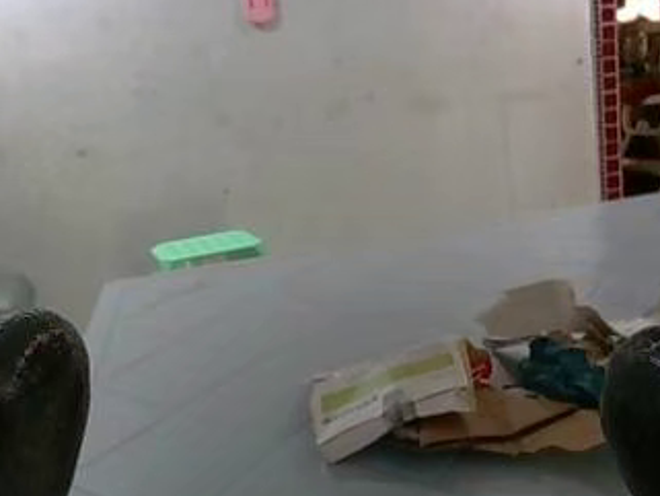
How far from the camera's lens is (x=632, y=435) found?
0.315ft

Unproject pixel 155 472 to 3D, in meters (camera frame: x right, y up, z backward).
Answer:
(-0.106, -0.136, -0.497)

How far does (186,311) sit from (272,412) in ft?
1.104

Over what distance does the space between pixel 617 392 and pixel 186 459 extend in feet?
1.461

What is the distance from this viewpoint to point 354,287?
0.892m

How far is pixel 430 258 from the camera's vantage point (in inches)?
37.68

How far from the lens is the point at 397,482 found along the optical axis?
0.451m

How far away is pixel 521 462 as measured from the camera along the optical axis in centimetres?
45.7

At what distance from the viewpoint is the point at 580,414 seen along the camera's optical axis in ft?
1.567

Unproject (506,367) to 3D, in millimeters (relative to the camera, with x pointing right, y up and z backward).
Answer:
(117, -79, -556)

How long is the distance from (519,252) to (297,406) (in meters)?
0.448

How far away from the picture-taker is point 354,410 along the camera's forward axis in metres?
0.492

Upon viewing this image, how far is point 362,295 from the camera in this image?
866 millimetres

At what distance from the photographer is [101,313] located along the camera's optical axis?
35.81 inches

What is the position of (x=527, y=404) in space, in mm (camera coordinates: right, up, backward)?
(118, -94, -502)

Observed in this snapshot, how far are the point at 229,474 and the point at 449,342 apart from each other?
0.162m
